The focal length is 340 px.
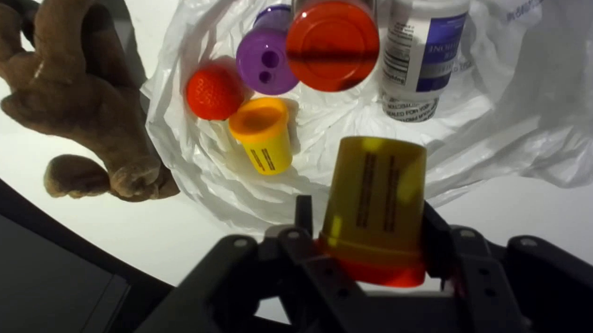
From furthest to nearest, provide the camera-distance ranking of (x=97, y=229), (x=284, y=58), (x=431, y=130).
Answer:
(x=97, y=229), (x=431, y=130), (x=284, y=58)

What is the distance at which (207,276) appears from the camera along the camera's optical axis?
0.329ft

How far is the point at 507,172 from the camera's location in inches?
9.35

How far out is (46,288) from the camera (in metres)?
1.640

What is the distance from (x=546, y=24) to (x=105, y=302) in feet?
7.012

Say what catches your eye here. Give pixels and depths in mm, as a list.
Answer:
- blue-white bottle [424, 54]: 216 mm
- yellow tub [375, 185]: 138 mm

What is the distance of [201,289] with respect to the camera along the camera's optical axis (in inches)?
3.73

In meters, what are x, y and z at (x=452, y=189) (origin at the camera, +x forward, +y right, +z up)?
(0.262, 0.118, -0.017)

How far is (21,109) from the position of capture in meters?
0.221

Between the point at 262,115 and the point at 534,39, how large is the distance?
19.6 centimetres

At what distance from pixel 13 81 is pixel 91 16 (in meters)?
0.070

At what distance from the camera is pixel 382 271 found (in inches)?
5.02

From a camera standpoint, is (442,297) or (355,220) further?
(355,220)

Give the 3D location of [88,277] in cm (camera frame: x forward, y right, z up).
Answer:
(181.1, -109.6, -58.5)

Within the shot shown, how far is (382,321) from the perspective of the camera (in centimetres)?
7.5

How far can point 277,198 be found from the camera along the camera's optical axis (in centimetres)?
31.5

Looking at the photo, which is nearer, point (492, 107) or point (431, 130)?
point (492, 107)

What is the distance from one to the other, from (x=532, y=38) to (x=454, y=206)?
0.198 m
